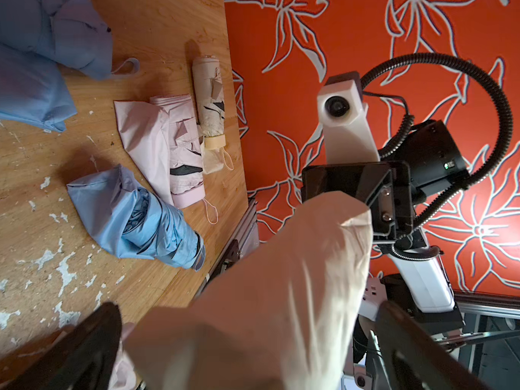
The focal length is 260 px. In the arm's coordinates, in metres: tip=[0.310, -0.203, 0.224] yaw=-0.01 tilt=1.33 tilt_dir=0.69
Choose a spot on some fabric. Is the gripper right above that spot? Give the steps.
Fabric: at (133, 224)
Spot straight below the gripper: (248, 313)
Gap right in the image: about 0.131 m, ignoring height (the point only appears left of the landing spot because of the viewpoint)
Gap up in the image: about 0.032 m
Image right, in the arm's axes = (cos(yaw), sin(yaw)) = (cos(-0.01), sin(-0.01)) = (1.000, -0.010)
Image up, in the arm's axes = (-sin(yaw), cos(yaw)) = (0.010, 1.000)
Move = gap right * image right + gap up * image up = 0.131 * (1.000, -0.010) + 0.032 * (0.010, 1.000) = (0.131, 0.031) m
Goal = tip + move = (0.310, -0.203) + (0.131, 0.031) = (0.441, -0.172) m
Length of the move = sqrt(0.131^2 + 0.031^2) = 0.135 m
Lined up (within 0.02 m)? 0.135 >= 0.02, so no
